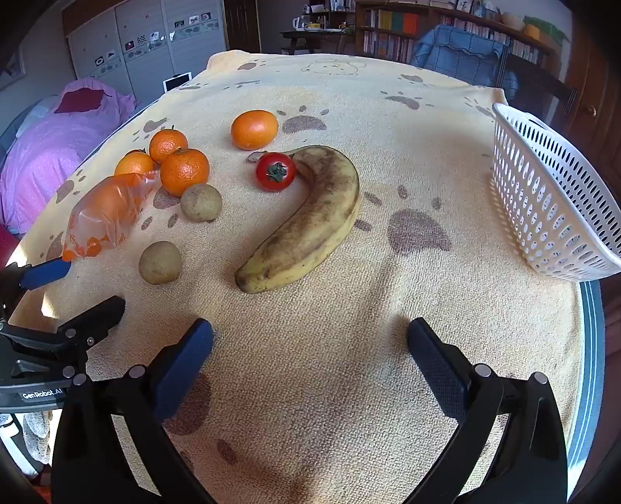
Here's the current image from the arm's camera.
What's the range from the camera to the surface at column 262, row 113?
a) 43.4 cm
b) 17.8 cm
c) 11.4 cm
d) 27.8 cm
b

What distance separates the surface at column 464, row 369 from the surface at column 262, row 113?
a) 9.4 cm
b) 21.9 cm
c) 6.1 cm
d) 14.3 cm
b

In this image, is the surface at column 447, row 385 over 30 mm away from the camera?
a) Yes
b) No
a

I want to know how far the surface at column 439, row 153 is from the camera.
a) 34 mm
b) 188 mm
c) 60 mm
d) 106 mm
b

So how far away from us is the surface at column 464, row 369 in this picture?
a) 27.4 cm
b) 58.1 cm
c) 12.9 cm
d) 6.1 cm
d

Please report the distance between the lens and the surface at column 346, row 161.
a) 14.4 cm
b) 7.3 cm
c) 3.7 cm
a

